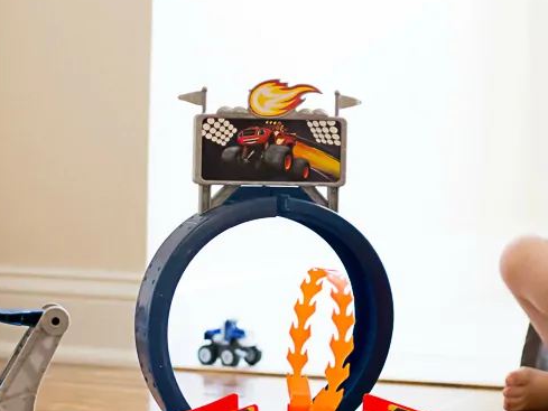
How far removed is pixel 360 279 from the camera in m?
1.10

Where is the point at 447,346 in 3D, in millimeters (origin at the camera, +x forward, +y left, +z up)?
(1870, -237, -193)

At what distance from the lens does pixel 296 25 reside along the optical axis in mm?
2237

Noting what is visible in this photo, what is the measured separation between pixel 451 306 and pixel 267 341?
723 mm

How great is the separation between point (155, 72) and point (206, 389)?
0.44 meters

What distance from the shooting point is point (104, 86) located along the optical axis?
1793 millimetres

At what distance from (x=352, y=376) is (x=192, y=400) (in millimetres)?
403

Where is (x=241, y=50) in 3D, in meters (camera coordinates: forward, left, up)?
(2.05, 0.05, 0.23)

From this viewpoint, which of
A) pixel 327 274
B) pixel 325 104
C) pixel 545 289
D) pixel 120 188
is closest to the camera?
pixel 327 274

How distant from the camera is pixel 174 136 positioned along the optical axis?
184 centimetres

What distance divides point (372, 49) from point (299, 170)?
1.38m

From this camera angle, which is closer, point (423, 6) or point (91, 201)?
point (91, 201)

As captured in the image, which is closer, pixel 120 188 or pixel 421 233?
pixel 120 188

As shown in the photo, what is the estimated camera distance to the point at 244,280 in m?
2.00

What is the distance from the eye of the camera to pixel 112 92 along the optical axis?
1786mm

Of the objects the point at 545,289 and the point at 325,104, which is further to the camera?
the point at 325,104

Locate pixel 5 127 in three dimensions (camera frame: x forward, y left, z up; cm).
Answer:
(187, 36, 11)

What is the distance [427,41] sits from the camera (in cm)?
263

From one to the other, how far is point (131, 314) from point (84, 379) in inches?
6.2

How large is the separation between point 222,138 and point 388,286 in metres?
0.18

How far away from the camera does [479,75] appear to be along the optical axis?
2.89 metres

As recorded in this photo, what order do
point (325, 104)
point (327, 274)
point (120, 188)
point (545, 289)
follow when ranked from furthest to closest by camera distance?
1. point (325, 104)
2. point (120, 188)
3. point (545, 289)
4. point (327, 274)

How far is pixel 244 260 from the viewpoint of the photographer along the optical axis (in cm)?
206
